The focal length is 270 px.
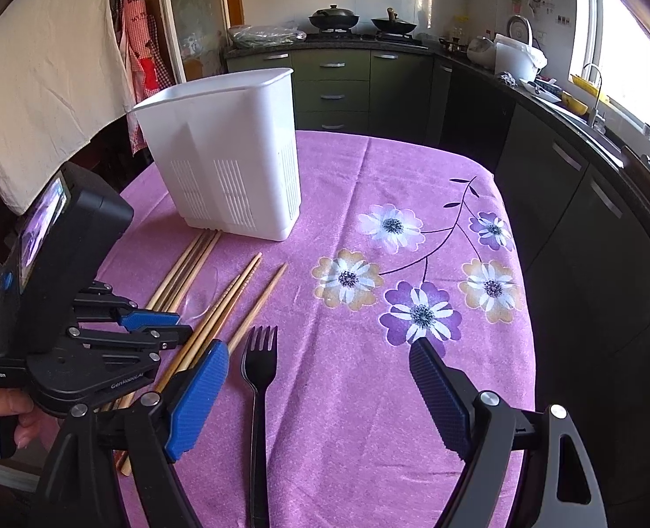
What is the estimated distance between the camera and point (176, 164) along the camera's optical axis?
21.2cm

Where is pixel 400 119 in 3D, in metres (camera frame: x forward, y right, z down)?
(1.576, 0.503, -0.960)

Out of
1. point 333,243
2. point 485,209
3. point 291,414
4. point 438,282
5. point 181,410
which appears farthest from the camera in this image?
point 485,209

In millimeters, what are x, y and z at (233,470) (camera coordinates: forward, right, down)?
(138, -62, 141)

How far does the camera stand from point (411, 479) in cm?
13.3

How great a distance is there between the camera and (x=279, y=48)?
1.219 m

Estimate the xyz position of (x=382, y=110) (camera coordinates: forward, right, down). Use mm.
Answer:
(1542, 379, -994)

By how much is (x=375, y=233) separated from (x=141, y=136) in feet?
4.073

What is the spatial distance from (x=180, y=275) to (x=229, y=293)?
62 millimetres

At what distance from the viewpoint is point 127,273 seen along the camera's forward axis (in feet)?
0.818

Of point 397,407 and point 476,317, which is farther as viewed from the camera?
point 476,317

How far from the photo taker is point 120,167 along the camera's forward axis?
5.123ft

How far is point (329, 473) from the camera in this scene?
140 mm

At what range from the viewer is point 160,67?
2.618ft

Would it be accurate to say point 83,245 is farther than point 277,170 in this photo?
No

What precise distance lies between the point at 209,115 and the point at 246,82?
0.187 ft

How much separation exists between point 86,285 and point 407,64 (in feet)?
5.916

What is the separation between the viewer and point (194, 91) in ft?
0.660

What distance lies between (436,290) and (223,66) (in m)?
1.781

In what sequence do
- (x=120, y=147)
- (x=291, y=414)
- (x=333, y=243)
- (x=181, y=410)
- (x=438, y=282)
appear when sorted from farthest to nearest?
(x=120, y=147)
(x=333, y=243)
(x=438, y=282)
(x=291, y=414)
(x=181, y=410)

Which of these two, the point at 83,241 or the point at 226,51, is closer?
the point at 83,241

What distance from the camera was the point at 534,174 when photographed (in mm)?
645

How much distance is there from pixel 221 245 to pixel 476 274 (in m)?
0.260
